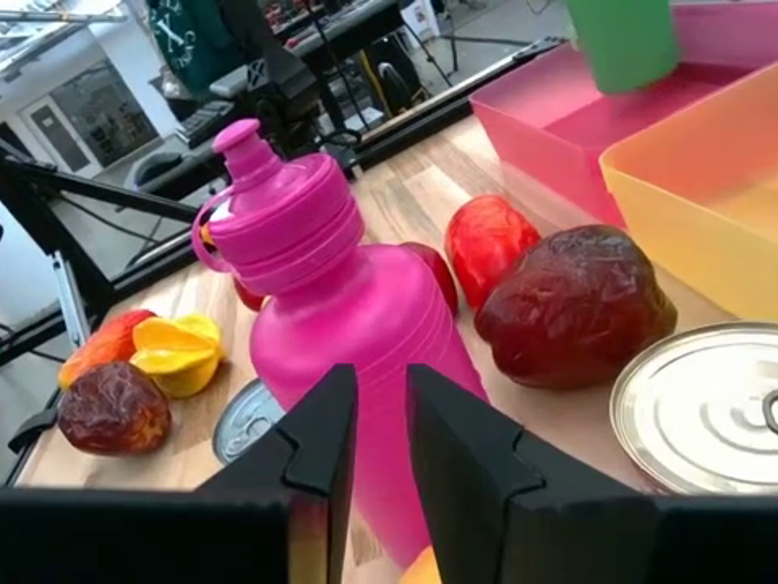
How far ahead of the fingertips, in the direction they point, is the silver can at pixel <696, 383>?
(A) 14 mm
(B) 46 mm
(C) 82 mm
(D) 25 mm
C

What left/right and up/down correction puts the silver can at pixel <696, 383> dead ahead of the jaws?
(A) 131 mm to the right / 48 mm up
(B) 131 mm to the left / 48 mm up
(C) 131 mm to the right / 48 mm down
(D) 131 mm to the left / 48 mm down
C

